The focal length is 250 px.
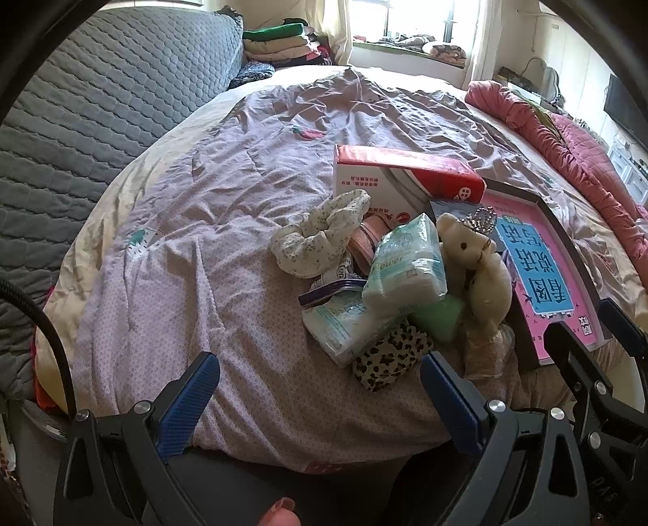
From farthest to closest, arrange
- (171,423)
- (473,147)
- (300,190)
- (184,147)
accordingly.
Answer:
(473,147), (184,147), (300,190), (171,423)

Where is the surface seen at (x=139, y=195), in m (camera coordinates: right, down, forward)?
(-0.305, -0.147, 0.317)

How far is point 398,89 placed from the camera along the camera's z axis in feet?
2.31

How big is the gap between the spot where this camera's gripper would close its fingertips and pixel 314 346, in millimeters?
66

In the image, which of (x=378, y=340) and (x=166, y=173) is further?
(x=166, y=173)

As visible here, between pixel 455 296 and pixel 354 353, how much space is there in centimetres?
9.9

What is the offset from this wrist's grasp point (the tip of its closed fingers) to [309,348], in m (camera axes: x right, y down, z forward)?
(-0.009, 0.017, 0.062)

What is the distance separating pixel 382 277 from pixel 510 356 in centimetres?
16.8

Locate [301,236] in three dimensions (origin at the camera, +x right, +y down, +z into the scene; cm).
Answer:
(-1.8, -4.2, 22.3)

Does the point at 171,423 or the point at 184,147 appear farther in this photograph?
the point at 184,147

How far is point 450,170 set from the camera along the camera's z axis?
0.23m

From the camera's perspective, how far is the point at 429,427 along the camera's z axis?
0.534ft

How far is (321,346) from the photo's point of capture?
0.19 metres

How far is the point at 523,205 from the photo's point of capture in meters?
0.33

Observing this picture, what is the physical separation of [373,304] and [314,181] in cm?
23.8

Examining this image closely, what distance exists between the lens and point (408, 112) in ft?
1.88

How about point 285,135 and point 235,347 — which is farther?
point 285,135

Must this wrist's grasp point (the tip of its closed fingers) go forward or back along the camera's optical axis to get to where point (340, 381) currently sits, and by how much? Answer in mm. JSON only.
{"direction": "forward", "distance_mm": 48}

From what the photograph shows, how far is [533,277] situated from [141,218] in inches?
21.83

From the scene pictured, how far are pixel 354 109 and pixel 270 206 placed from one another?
0.44 m

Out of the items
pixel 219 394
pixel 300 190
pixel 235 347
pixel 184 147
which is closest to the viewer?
pixel 219 394

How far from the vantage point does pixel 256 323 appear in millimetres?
205

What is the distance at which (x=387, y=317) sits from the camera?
175 millimetres

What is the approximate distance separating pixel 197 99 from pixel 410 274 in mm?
1032

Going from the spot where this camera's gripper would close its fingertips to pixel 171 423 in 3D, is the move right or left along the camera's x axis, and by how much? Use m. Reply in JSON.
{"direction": "left", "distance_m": 0.049}

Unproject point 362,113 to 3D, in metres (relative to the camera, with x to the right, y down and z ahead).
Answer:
(0.101, -0.423, 0.508)

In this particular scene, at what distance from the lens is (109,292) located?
21.0 cm
